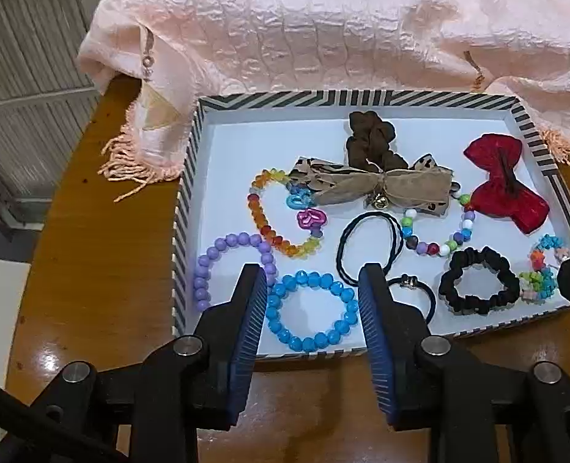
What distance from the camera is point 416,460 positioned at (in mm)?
212

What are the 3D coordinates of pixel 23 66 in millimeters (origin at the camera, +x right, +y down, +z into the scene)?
(-640, -362, 676)

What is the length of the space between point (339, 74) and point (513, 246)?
0.787 ft

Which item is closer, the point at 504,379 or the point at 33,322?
the point at 504,379

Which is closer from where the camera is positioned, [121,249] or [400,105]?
[121,249]

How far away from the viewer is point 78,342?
258mm

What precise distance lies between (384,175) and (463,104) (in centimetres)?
14.0

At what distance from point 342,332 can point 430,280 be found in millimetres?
82

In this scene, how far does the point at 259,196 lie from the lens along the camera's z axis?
0.308 m

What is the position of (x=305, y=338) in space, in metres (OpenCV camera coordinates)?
(0.013, 0.076, 0.257)

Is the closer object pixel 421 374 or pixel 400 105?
pixel 421 374

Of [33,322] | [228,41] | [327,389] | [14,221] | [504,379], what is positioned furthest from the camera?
[14,221]

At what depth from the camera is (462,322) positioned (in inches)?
10.10

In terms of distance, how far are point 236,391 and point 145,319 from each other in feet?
0.703

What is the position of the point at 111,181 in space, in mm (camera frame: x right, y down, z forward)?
(-170, -44, 335)

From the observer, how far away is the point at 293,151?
1.100 feet

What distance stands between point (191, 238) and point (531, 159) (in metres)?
0.329

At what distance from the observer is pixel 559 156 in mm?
337

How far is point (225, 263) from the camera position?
0.938ft

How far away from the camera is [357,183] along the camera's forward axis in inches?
11.39

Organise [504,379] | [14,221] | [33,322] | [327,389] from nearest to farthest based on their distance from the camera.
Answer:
[504,379], [327,389], [33,322], [14,221]

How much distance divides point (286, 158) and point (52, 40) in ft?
2.230

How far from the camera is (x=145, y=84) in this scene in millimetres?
304
